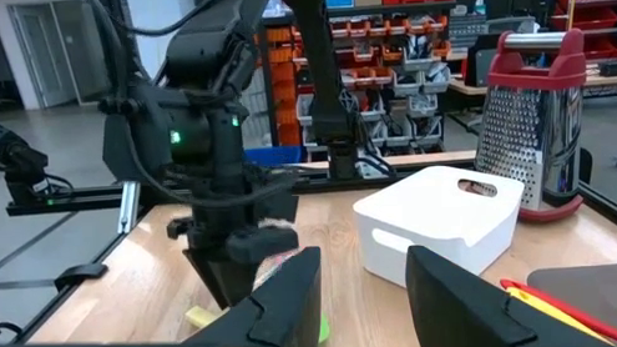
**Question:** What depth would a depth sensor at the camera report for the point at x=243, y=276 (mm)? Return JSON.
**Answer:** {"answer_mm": 376}

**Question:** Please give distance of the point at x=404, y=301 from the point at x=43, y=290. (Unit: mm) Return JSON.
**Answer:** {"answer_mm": 2212}

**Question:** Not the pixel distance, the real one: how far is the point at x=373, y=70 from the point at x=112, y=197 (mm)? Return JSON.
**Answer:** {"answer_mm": 1782}

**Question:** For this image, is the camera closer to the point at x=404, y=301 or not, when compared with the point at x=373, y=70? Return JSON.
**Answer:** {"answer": true}

